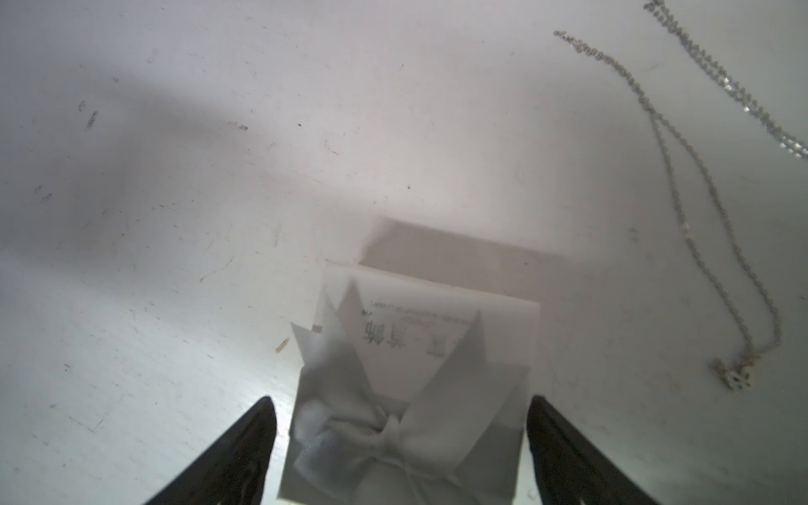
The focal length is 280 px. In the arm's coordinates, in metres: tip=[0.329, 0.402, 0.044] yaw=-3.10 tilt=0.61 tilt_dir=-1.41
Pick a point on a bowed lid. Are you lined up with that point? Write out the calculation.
Bowed lid: at (419, 349)
Going straight down, the gripper lands at: (403, 411)
Offset right in the picture ≈ 0.005 m
Offset up in the picture ≈ 0.019 m
Picture right, in the arm's axes = (cos(yaw), sin(yaw)) = (cos(-3.10), sin(-3.10)) = (-0.999, -0.042)
Picture up, in the arm's axes = (-sin(yaw), cos(yaw)) = (0.042, -0.999)
Move = offset right × picture right + offset up × picture up = 0.005 × (-0.999, -0.042) + 0.019 × (0.042, -0.999) = (-0.004, -0.019) m
Goal = tip + move = (0.329, 0.402) + (-0.004, -0.019) = (0.325, 0.383) m
Distance to move = √((-0.004)² + (-0.019)²) = 0.019 m
Lined up (within 0.02 m)? 0.019 < 0.02, so yes
